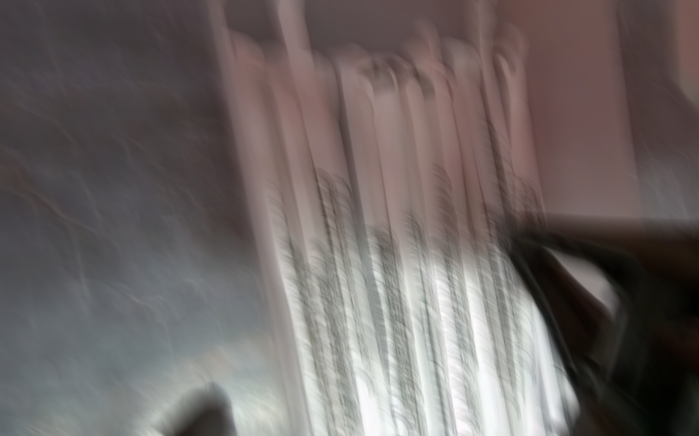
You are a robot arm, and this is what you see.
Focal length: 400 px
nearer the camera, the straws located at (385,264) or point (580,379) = point (580,379)
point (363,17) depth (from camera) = 7.6in
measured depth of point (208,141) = 7.1in
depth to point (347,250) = 7.4in
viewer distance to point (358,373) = 7.5in
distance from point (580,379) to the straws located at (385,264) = 3.6in
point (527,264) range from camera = 7.0in
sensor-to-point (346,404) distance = 7.6in
